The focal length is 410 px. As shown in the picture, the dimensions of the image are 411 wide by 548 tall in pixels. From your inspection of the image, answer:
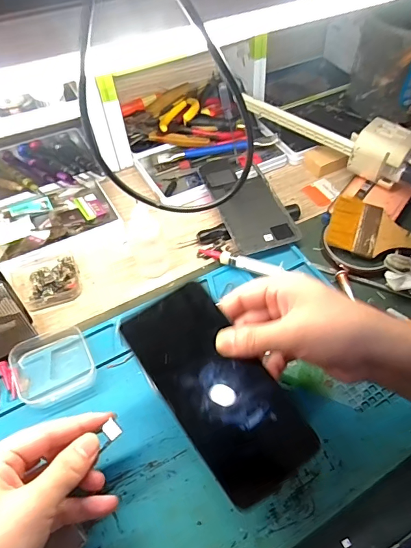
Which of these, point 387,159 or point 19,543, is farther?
point 387,159

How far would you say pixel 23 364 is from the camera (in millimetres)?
370

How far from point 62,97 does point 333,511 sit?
0.48 meters

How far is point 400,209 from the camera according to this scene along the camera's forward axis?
46.2 cm

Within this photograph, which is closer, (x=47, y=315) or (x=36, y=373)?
(x=36, y=373)

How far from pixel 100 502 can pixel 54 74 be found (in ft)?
1.37

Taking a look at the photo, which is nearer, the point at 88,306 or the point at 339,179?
the point at 88,306

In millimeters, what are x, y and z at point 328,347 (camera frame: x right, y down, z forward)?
(82, 49, 258)

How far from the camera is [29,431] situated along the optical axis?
0.28m

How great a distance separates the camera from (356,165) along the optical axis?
49.2 cm

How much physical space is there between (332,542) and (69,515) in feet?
0.61

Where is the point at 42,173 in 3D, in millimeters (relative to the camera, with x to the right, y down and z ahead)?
(-195, -119, 528)

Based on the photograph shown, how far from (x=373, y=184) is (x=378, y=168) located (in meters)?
0.03

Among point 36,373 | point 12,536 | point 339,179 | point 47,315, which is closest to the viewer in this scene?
point 12,536

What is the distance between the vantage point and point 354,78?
1.902 ft

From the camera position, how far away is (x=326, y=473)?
298 mm

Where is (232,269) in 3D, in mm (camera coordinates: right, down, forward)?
(30, -3, 430)

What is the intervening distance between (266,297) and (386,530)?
19.4 centimetres

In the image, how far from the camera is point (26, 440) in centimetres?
26.8

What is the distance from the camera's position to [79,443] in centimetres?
27.9

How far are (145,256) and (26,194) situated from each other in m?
0.17

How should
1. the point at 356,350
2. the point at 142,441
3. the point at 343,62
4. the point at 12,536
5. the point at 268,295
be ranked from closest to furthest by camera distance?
the point at 12,536 → the point at 356,350 → the point at 268,295 → the point at 142,441 → the point at 343,62

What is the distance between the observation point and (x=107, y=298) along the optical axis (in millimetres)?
431
